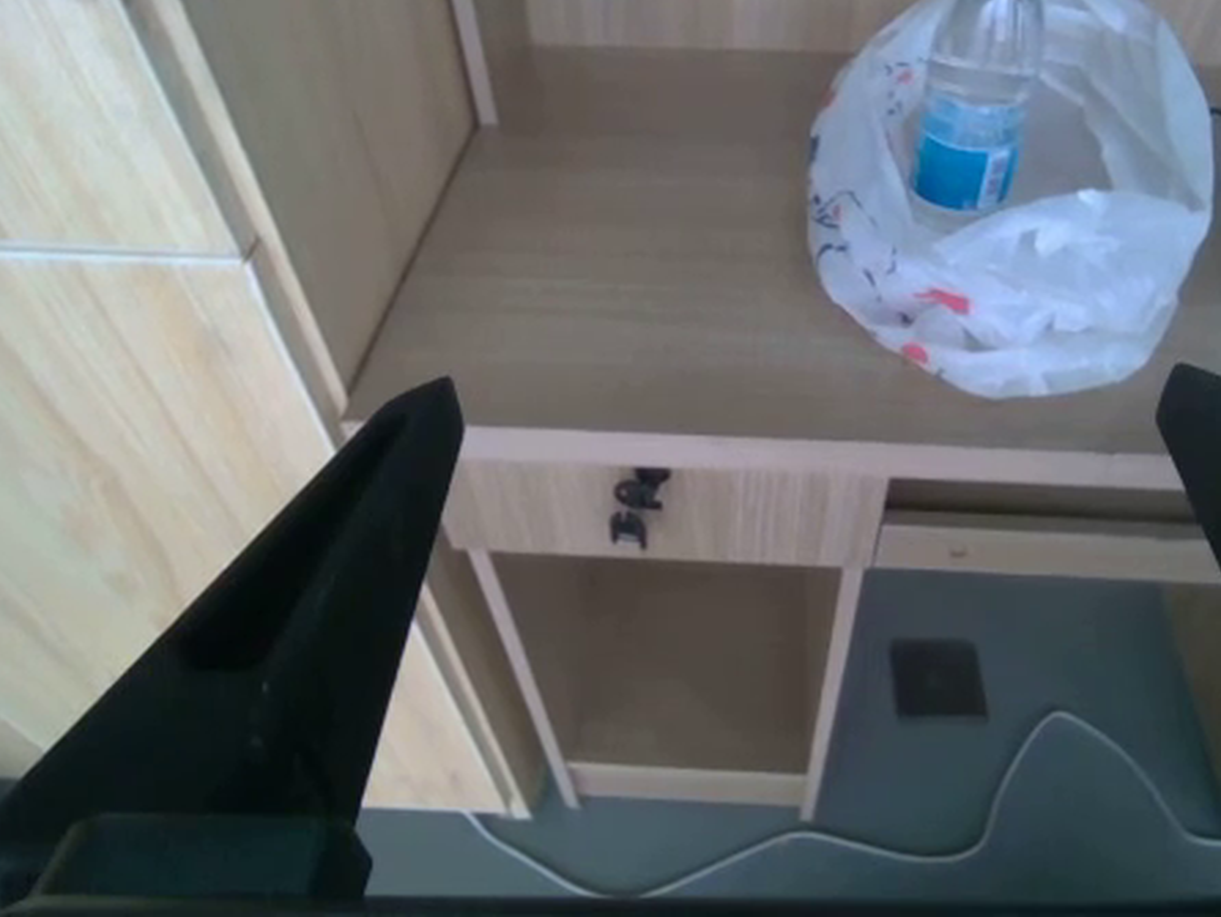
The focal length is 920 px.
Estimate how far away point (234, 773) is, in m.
0.075
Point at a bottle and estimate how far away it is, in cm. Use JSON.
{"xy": [986, 53], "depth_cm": 48.5}
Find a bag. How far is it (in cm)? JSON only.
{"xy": [1025, 302], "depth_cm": 46.9}
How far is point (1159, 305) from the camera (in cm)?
51.2
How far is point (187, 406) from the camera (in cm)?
50.9
